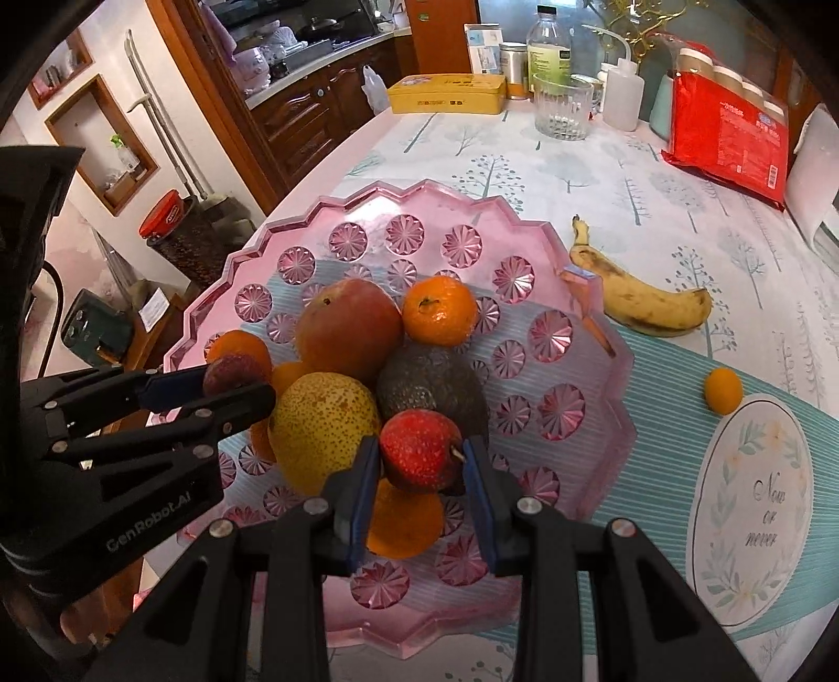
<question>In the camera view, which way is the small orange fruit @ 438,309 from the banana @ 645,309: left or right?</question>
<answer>Left</answer>
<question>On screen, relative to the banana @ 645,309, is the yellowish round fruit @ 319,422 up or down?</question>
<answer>Down</answer>
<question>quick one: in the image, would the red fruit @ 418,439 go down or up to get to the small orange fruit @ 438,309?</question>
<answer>Up</answer>
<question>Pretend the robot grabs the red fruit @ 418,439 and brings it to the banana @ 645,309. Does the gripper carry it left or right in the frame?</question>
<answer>Right</answer>
